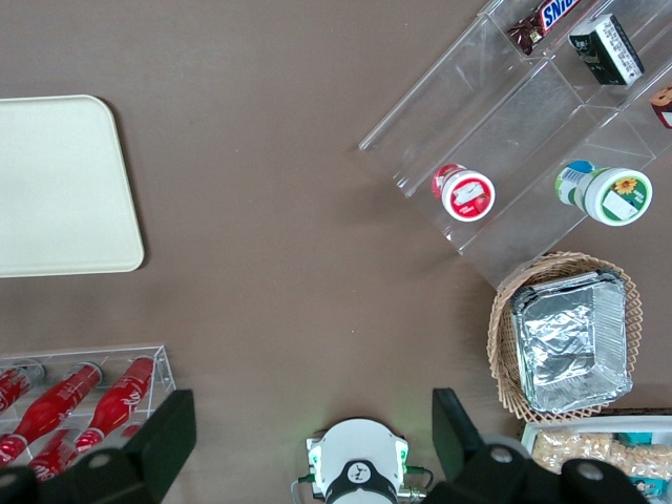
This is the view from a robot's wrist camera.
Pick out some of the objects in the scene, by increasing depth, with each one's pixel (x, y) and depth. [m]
- white red-labeled jar: [466, 194]; 0.431 m
- clear plastic bin: [482, 68]; 0.555 m
- clear acrylic display rack: [490, 107]; 0.569 m
- aluminum foil package: [571, 340]; 0.608 m
- wicker basket: [501, 348]; 0.662 m

